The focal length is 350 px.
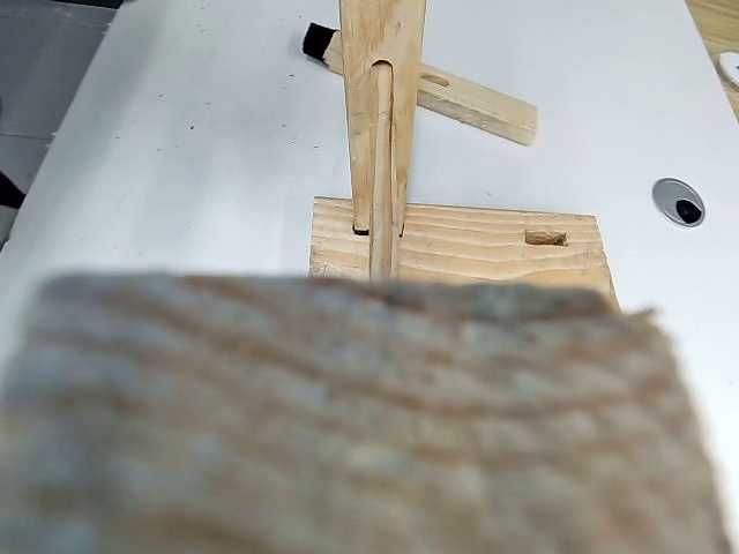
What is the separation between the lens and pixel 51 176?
0.276 m

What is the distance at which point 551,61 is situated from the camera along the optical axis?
0.390 m

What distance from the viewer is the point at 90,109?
0.301 metres

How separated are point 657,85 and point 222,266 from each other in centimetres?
50.9

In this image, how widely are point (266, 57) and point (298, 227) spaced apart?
19.2cm

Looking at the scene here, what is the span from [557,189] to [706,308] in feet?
0.540

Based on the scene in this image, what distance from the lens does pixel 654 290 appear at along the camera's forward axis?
0.305m

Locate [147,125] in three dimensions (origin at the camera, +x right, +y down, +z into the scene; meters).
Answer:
(-0.197, -0.142, 0.302)

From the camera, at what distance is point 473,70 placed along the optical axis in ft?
1.215

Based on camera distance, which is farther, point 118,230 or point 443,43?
point 443,43

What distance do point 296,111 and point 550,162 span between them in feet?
0.809

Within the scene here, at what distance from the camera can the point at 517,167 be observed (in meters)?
0.333

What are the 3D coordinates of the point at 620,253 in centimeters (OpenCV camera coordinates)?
(21.9, -3.2, 31.4)

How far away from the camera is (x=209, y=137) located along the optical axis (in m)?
0.304

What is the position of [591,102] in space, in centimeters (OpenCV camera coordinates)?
(23.2, -20.1, 37.6)

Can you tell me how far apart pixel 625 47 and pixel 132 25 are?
0.545 m

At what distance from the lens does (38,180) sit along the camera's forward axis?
274 mm

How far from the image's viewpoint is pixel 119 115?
302mm

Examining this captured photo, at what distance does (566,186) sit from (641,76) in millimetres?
207

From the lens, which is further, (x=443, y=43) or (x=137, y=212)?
(x=443, y=43)
